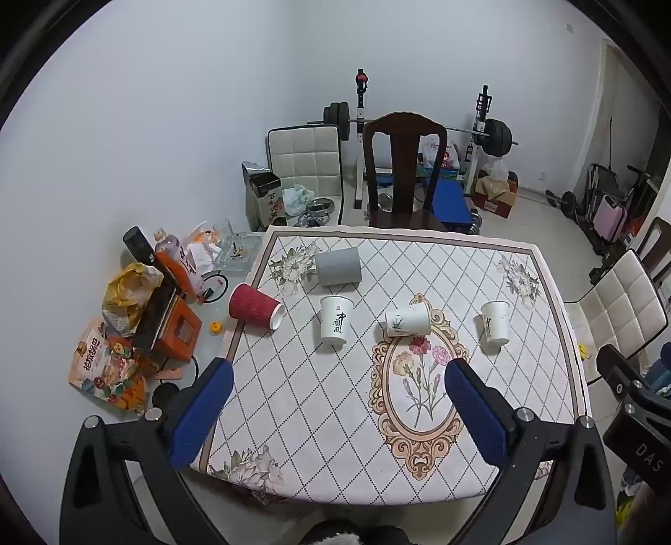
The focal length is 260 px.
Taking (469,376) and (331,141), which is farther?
(331,141)

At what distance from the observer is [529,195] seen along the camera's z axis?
82.53 inches

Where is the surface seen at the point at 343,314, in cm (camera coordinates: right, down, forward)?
(1.4, 6.2, 51.5)

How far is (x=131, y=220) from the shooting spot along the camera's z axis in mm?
491

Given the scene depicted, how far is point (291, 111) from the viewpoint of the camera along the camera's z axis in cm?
155.8

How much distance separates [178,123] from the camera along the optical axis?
1.896 ft

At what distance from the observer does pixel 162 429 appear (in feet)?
0.189

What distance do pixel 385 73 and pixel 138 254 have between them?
6.882 feet

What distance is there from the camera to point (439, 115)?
68.46 inches

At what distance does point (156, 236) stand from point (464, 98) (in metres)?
2.343

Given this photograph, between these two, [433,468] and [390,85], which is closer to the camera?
[433,468]

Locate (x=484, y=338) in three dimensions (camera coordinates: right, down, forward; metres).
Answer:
(0.338, 0.126, 0.510)

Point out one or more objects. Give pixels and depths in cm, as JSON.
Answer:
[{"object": "white cup", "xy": [407, 322], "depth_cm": 49.5}, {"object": "patterned tablecloth", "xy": [318, 393], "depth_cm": 47.0}, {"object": "dark wooden chair", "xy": [403, 168], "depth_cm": 115.2}, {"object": "red ribbed cup", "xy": [255, 311], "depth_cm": 52.7}, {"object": "orange box", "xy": [176, 330], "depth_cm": 48.2}, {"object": "grey cup", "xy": [339, 266], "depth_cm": 57.9}]

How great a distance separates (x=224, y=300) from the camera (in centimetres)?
62.8

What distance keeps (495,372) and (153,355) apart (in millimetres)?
798

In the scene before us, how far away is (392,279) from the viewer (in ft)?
2.074

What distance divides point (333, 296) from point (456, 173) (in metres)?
1.845
